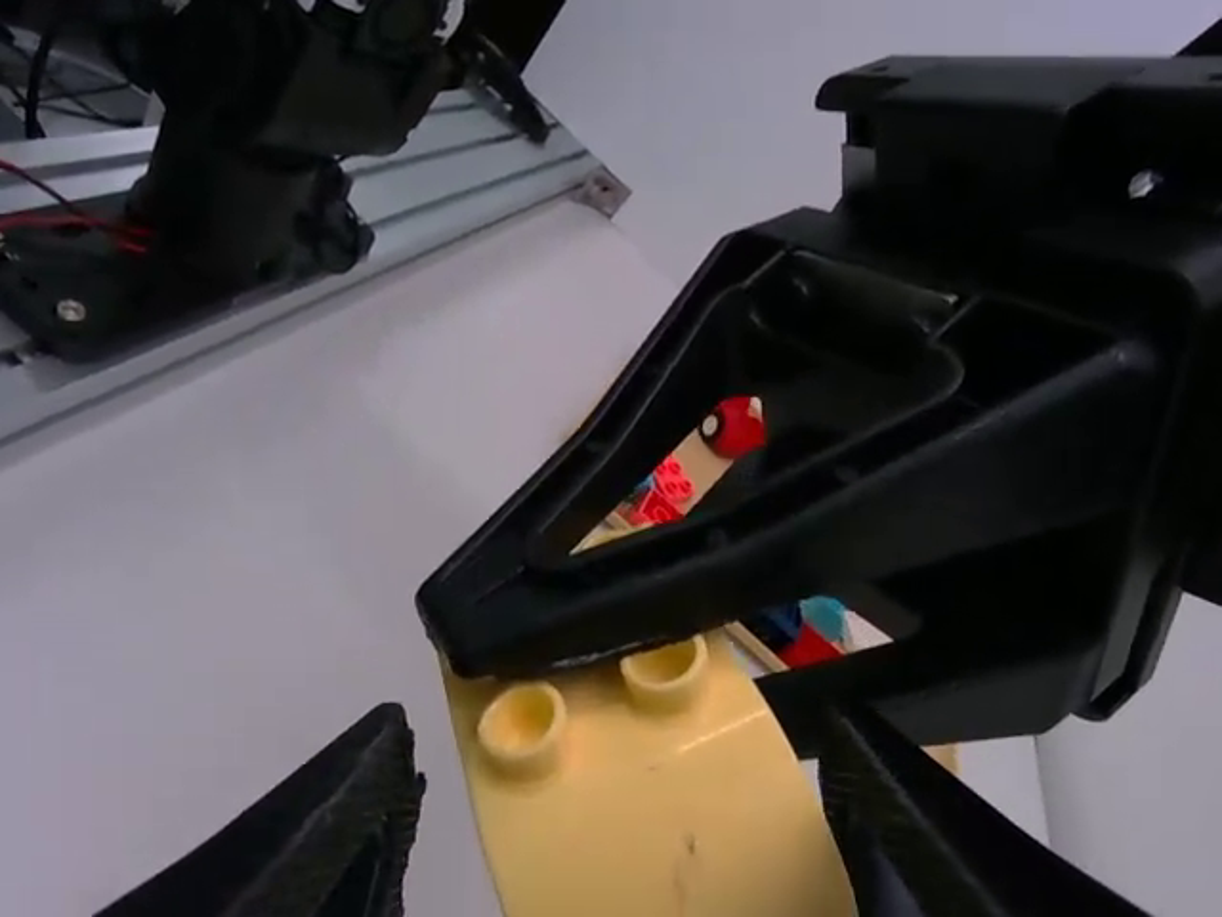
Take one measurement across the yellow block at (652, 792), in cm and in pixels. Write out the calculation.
Physical size ≈ 3.2 cm
Endpoints: (479, 818), (802, 771)
Apparent size = √((802 − 479)² + (818 − 771)²) = 326 px
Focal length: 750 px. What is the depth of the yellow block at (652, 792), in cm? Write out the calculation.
Depth = focal length × physical size / apparent size = 750 × 3.2 / 326 = 7.4 cm
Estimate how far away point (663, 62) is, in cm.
70.9
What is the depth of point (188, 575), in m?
0.31
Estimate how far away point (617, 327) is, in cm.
65.9
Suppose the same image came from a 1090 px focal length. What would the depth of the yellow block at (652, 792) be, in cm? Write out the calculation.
Depth = focal length × physical size / apparent size = 1090 × 3.2 / 326 = 10.7 cm
